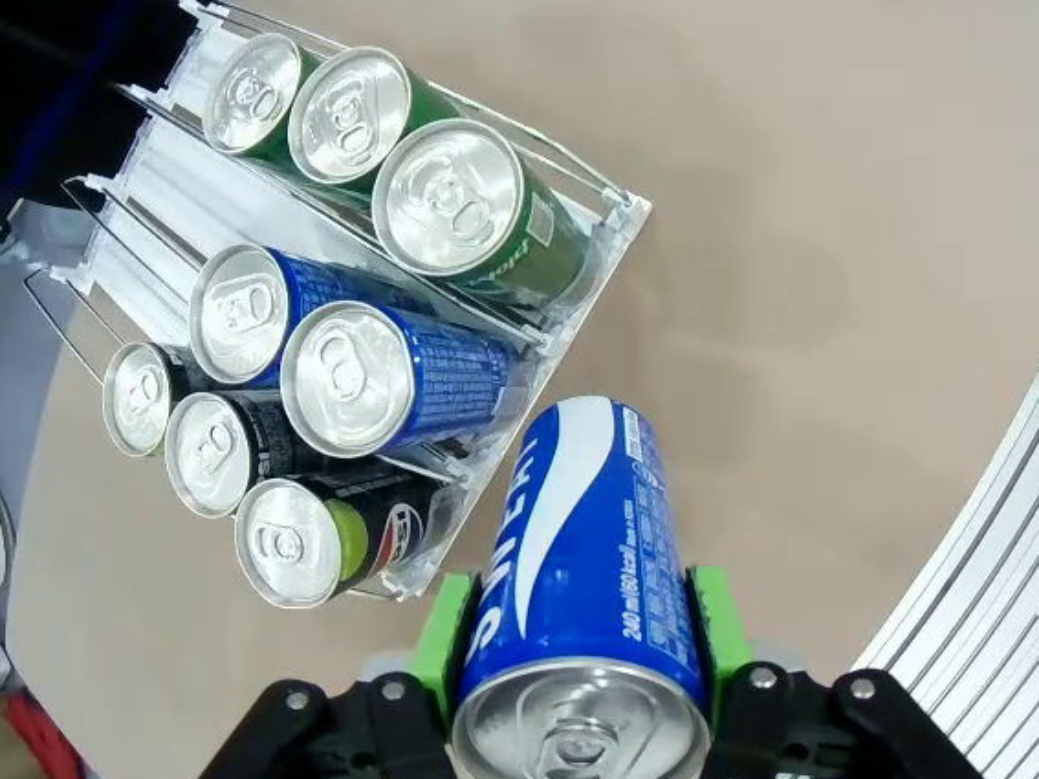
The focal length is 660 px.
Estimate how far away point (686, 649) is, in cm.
11.6
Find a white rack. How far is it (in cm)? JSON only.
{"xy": [156, 242], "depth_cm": 39.0}
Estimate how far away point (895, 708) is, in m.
0.091
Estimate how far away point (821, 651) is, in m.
0.318
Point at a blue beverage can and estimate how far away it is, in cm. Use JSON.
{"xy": [376, 380], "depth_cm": 20.8}
